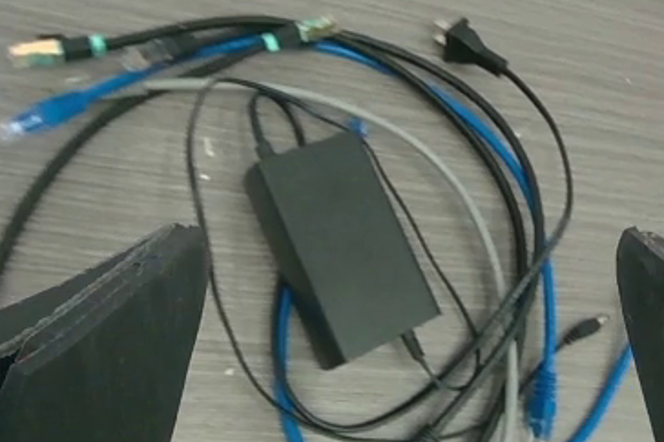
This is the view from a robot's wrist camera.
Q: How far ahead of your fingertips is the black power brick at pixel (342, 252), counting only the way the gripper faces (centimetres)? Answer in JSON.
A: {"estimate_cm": 9.9}
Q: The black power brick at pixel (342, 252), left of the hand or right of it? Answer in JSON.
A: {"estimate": "left"}
